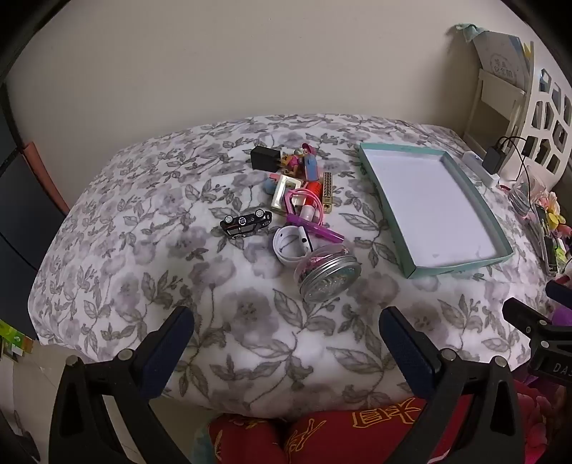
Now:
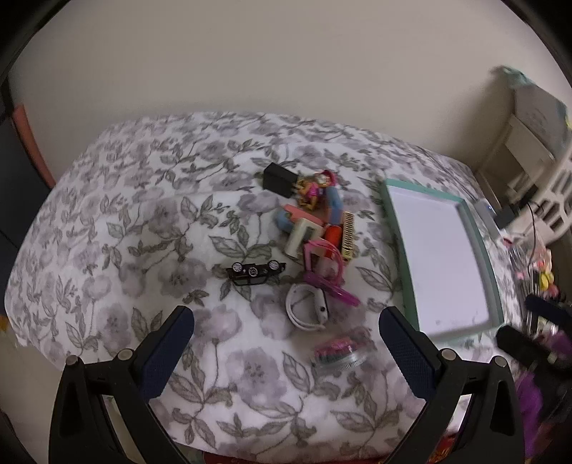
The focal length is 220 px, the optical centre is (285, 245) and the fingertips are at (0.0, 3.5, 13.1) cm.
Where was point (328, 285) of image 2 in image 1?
[310, 225]
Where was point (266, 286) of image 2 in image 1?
[257, 237]
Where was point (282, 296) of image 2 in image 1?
[271, 242]
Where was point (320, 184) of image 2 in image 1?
[299, 155]
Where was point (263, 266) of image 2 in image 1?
[250, 215]
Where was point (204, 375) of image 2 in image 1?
[201, 319]
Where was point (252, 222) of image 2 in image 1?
[244, 193]
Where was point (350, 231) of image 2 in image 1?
[329, 184]
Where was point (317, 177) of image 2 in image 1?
[297, 150]
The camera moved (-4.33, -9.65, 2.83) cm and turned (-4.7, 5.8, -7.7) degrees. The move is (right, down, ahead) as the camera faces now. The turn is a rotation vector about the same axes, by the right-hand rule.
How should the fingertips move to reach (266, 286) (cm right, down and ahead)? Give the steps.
In image 1: (257, 237)
Lens distortion: small
Corrected for the turn = (257, 237) rotated by (4.7, -5.8, 7.7) degrees = (236, 213)
Shift in y = 213 - 286 = -73 px
Pixels from centre = 213 - 245 = -32 px
Depth = (focal length · move down - pixels from centre · move ahead) / shift = (220 · (-9.65) - (-32) · 2.83) / (-73) = (-2123 - (-90.56)) / (-73) = -2032.44 / (-73) = 27.8 cm
Right of the camera = (x - centre x) · depth / focal length = (266 - 285) · 27.8 / 220 = -2.4 cm
Down from the camera = (y - centre y) · depth / focal length = (286 - 245) · 27.8 / 220 = 5.2 cm
Offset = (right, down, depth) - fingertips = (-2.4, 5.2, 27.8) - (0.0, 3.5, 13.1) = (-2.4, 1.7, 14.7) cm
Is that point where the fingertips would close? no
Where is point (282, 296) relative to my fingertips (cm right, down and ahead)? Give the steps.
In image 1: (271, 242)
Lens distortion: small
Corrected for the turn = (271, 242) rotated by (4.7, -5.8, 7.7) degrees = (250, 220)
Shift in y = 220 - 296 = -76 px
Pixels from centre = 220 - 245 = -25 px
Depth = (focal length · move down - pixels from centre · move ahead) / shift = (220 · (-9.65) - (-25) · 2.83) / (-76) = (-2123 - (-70.75)) / (-76) = -2052.25 / (-76) = 27.0 cm
Right of the camera = (x - centre x) · depth / focal length = (282 - 285) · 27.0 / 220 = -0.4 cm
Down from the camera = (y - centre y) · depth / focal length = (296 - 245) · 27.0 / 220 = 6.3 cm
Offset = (right, down, depth) - fingertips = (-0.4, 6.3, 27.0) - (0.0, 3.5, 13.1) = (-0.4, 2.8, 13.9) cm
Is that point where the fingertips would close? no
